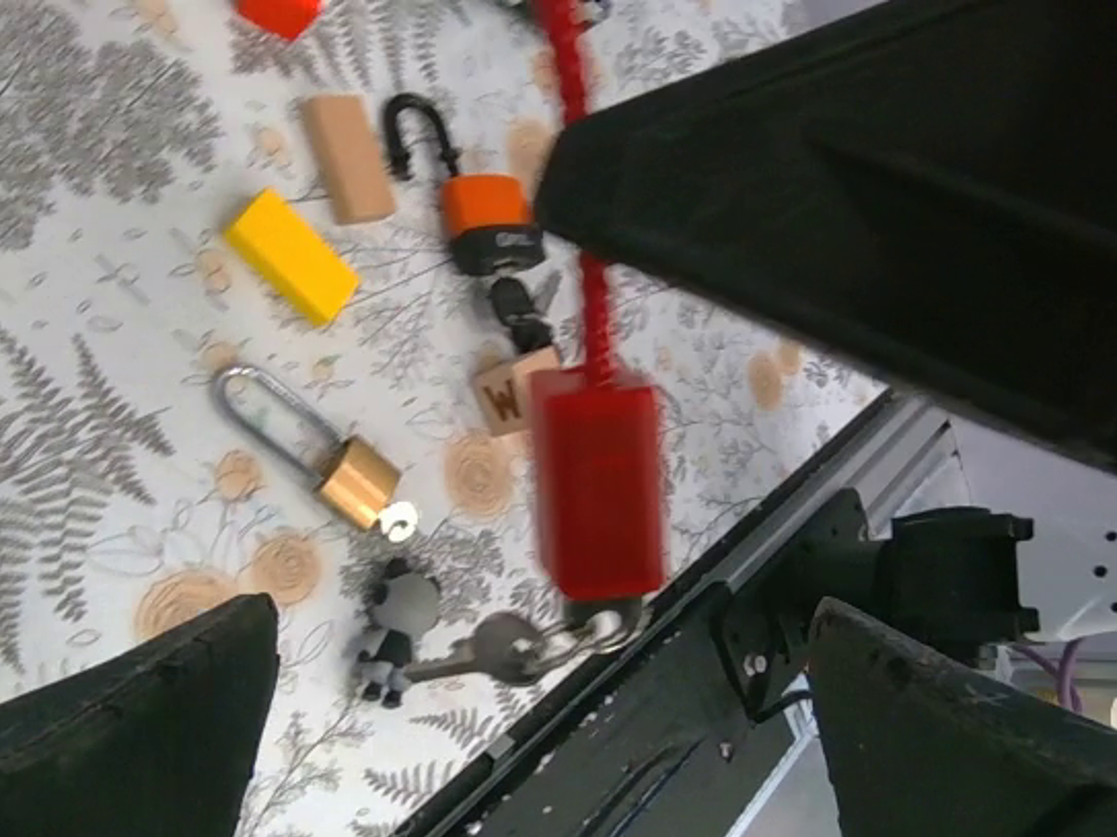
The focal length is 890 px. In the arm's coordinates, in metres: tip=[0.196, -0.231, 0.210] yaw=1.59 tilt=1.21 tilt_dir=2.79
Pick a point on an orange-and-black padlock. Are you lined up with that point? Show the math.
Orange-and-black padlock: pixel (490, 227)
Going straight down, the gripper lands at: (534, 614)
Error right in the image ≈ 0.136 m (measured parallel to the ground, though from here the point appears left of the landing spot)
Error up in the image ≈ 0.188 m
Image right, in the arm's axes = (cos(yaw), sin(yaw)) = (cos(1.59), sin(1.59)) = (-0.019, 1.000)
Image up, in the arm's axes = (-sin(yaw), cos(yaw)) = (-1.000, -0.019)
Move = error right * image right + error up * image up = 0.136 * (-0.019, 1.000) + 0.188 * (-1.000, -0.019) = (-0.191, 0.132) m
Target = tip + move = (0.196, -0.231) + (-0.191, 0.132) = (0.005, -0.099) m
Length of the move = sqrt((-0.191)^2 + 0.132^2) = 0.232 m
Lined up (within 0.02 m)? 0.232 >= 0.02, so no
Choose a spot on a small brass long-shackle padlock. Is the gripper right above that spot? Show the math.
Small brass long-shackle padlock: pixel (358, 474)
Going straight down, the gripper lands at: (534, 614)
Error right in the image ≈ 0.080 m (measured parallel to the ground, though from here the point appears left of the landing spot)
Error up in the image ≈ 0.066 m
Image right, in the arm's axes = (cos(yaw), sin(yaw)) = (cos(1.59), sin(1.59)) = (-0.019, 1.000)
Image up, in the arm's axes = (-sin(yaw), cos(yaw)) = (-1.000, -0.019)
Move = error right * image right + error up * image up = 0.080 * (-0.019, 1.000) + 0.066 * (-1.000, -0.019) = (-0.068, 0.079) m
Target = tip + move = (0.196, -0.231) + (-0.068, 0.079) = (0.128, -0.152) m
Length of the move = sqrt((-0.068)^2 + 0.079^2) = 0.104 m
Lined up (within 0.02 m)? 0.104 >= 0.02, so no
